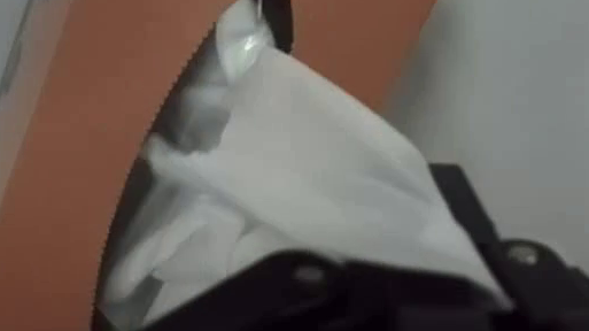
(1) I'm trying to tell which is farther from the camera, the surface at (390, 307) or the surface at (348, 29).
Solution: The surface at (348, 29)
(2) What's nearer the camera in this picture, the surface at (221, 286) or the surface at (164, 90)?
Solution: The surface at (221, 286)
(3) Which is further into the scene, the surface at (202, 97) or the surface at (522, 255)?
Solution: The surface at (202, 97)
